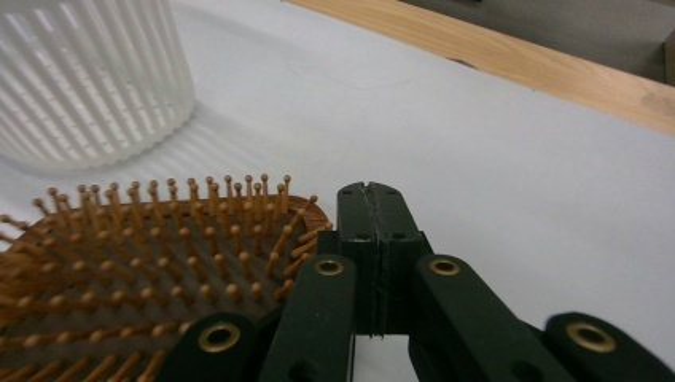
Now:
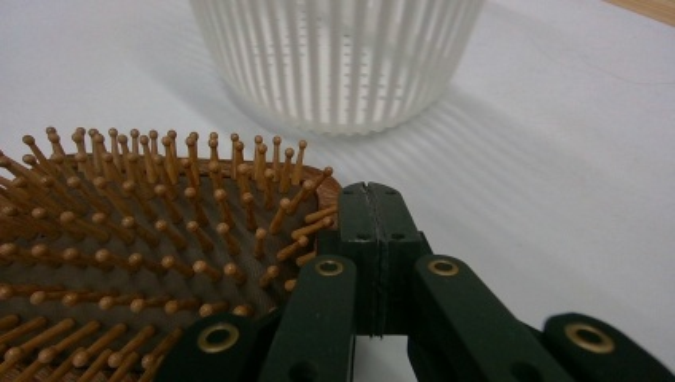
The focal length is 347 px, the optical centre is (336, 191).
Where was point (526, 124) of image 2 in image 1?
[265, 133]
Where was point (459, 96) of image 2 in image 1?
[213, 117]
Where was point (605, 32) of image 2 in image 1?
[347, 49]
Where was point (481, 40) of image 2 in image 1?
[243, 66]
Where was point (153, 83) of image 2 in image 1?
out of view
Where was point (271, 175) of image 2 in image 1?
moved
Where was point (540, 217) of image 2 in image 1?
hidden
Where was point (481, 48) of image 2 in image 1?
[242, 73]
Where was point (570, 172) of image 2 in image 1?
[293, 167]
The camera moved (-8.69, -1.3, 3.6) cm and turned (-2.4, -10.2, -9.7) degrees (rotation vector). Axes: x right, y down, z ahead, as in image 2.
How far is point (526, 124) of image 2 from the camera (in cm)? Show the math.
Match in image 1: (265, 133)
Lens distortion: small
Corrected for the turn = (265, 133) rotated by (2.4, 10.2, 9.7) degrees = (339, 113)
Shift in x = 339 - 526 = -187 px
Pixels from centre = 339 - 336 = 3 px
Depth = (focal length * move right - pixels from centre * move ahead) / shift = (347 * (-8.69) - 3 * 3.6) / (-187) = (-3015.43 - 10.8) / (-187) = -3026.23 / (-187) = 16.2 cm
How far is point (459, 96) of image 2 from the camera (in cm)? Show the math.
Match in image 1: (213, 117)
Lens distortion: small
Corrected for the turn = (213, 117) rotated by (2.4, 10.2, 9.7) degrees = (293, 91)
Shift in x = 293 - 459 = -166 px
Pixels from centre = 293 - 336 = -43 px
Depth = (focal length * move right - pixels from centre * move ahead) / shift = (347 * (-8.69) - (-43) * 3.6) / (-166) = (-3015.43 - (-154.8)) / (-166) = -2860.63 / (-166) = 17.2 cm
